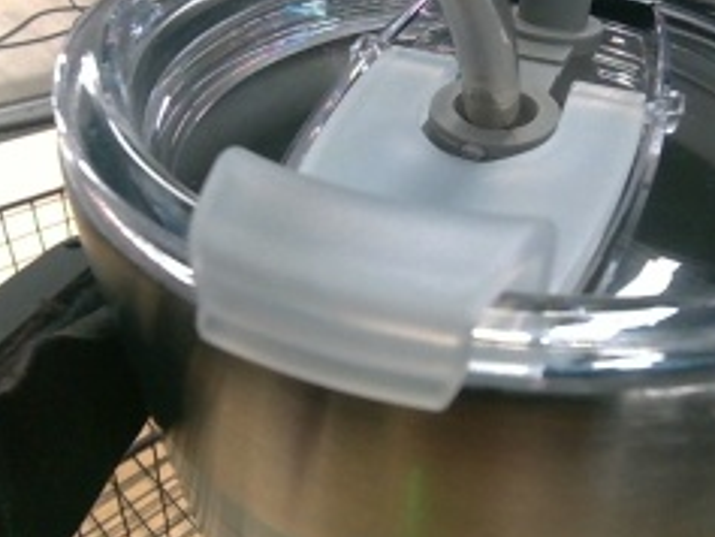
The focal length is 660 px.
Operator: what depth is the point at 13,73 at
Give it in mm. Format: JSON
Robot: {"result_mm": 1882}
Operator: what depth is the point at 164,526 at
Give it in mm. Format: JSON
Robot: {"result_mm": 269}
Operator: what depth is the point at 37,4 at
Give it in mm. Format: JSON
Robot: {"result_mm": 2217}
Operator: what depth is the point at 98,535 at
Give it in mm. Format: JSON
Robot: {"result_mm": 267}
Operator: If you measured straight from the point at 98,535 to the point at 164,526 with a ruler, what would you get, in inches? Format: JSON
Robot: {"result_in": 1.0}
